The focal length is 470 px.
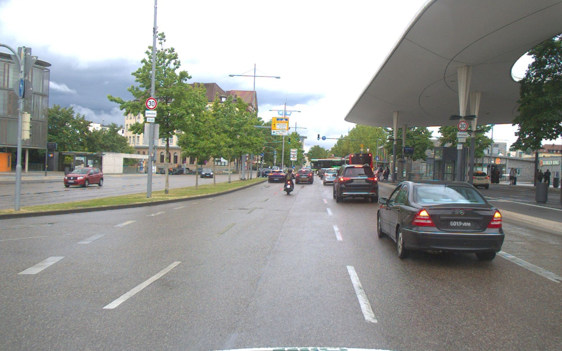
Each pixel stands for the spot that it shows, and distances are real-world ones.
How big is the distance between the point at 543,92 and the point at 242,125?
1027 inches

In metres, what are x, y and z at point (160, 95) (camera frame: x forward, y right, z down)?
(25.51, -6.76, -3.98)

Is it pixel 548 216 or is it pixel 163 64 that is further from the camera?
pixel 163 64

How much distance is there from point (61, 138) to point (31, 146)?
13.7m

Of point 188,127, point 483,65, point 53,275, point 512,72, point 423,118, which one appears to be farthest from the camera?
point 423,118

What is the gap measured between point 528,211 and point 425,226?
11.4 metres

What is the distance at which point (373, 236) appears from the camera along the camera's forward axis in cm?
1172

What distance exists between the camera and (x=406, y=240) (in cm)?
849

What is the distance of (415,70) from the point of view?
29771mm

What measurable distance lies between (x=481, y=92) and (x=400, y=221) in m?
31.2

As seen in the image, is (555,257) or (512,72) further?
(512,72)

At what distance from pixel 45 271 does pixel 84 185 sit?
3253cm

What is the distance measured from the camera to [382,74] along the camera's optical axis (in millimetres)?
32911

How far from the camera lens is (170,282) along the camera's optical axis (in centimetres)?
680

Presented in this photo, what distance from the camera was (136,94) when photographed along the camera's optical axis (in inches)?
1008

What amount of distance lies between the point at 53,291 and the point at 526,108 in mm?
22898

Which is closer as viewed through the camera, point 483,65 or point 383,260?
point 383,260

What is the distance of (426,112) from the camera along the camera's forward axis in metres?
47.9

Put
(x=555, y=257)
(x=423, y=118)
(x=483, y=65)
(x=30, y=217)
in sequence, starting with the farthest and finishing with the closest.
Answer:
(x=423, y=118), (x=483, y=65), (x=30, y=217), (x=555, y=257)

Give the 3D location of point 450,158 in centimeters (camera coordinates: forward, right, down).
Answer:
(3798, 1325, -112)

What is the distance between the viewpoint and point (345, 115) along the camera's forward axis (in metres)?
61.7

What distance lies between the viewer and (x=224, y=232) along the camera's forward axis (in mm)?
12137

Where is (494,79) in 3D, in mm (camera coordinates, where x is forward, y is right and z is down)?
(32017, 14133, -6043)
